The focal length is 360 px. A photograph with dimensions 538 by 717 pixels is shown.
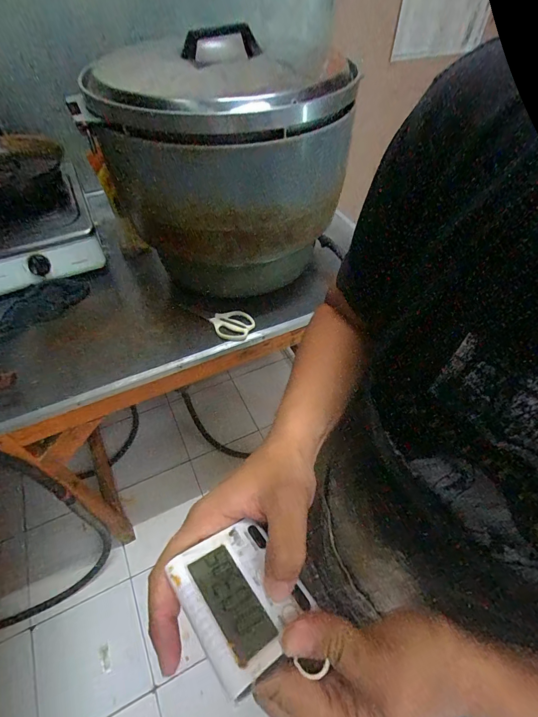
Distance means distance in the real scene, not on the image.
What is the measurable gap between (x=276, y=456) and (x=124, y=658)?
121.3 centimetres

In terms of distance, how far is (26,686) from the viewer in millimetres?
1009

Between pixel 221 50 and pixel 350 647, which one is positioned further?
pixel 221 50

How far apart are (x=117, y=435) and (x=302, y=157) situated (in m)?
1.197

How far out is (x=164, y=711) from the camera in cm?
100.1

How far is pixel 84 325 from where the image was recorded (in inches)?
31.59

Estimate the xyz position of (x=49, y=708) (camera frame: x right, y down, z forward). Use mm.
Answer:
(-595, 950, 988)

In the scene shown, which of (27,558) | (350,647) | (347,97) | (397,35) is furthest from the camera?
(397,35)

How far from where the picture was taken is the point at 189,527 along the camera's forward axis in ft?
0.734

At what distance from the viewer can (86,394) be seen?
673 mm

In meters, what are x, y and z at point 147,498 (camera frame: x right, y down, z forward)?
(-0.444, 0.511, 1.330)

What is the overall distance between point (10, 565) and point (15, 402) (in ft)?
2.752

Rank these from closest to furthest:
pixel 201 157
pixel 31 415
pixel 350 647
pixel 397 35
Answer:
pixel 350 647, pixel 201 157, pixel 31 415, pixel 397 35

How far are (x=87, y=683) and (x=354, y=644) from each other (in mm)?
1266

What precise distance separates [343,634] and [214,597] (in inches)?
2.71

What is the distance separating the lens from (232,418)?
1.488m

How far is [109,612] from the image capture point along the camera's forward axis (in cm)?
113.4

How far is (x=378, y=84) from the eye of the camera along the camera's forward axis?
4.636 feet

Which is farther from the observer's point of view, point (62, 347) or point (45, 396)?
point (62, 347)

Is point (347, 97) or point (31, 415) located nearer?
point (347, 97)

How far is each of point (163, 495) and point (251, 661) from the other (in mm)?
1300

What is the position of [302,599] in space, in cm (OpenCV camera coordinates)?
(1.9, 13.6, 20.6)

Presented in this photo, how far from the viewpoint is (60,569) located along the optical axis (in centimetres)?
120.5
